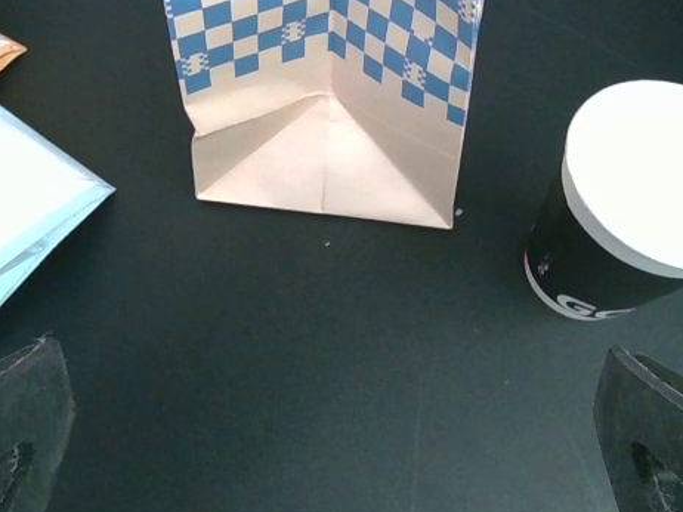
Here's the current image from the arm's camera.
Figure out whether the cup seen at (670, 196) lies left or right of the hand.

Right

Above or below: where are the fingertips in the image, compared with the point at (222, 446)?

Above

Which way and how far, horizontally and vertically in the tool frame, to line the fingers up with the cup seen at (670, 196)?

Right: 13.1 cm; down: 3.2 cm

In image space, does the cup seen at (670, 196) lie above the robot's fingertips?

Yes

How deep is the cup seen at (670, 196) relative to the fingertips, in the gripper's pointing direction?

13.2 cm

